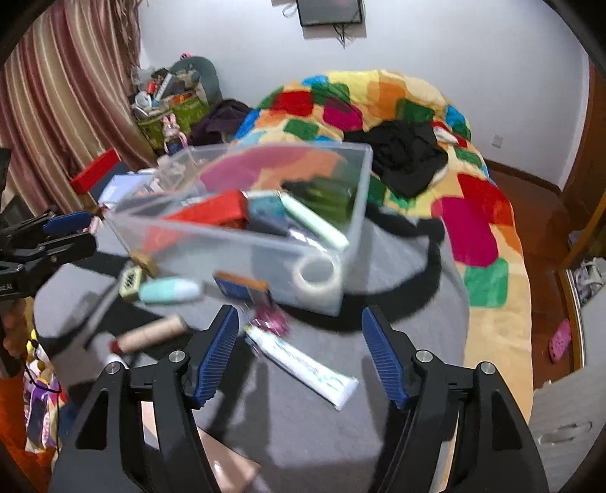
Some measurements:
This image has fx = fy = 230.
* **range to the tape roll (inches):** 5.7
* **white toothpaste tube position in the image:** x=307, y=370
* **more distant of the colourful patchwork blanket at x=398, y=114 / the spot at x=238, y=387:** colourful patchwork blanket at x=398, y=114
* **green tube (x, y):** x=314, y=222
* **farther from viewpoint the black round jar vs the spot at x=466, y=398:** not in view
* **the spot at x=203, y=327 to the spot at x=303, y=139 dist (inches):** 24.0
